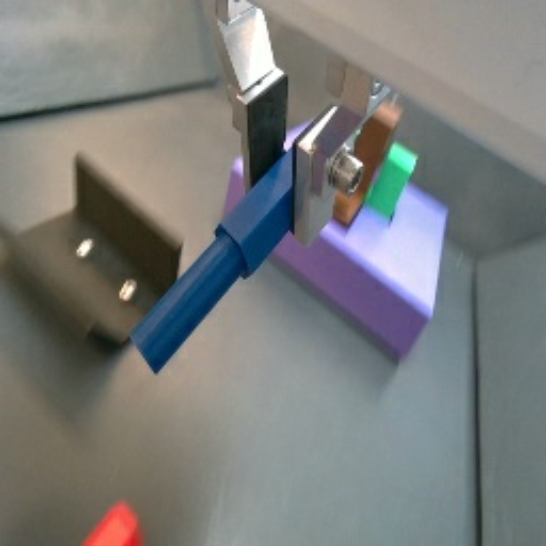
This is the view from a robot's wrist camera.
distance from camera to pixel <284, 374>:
28.2 centimetres
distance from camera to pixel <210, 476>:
21.2 centimetres
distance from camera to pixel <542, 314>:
37.9 centimetres
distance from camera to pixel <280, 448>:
24.0 centimetres
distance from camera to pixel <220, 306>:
30.7 centimetres
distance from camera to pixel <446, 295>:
45.6 centimetres
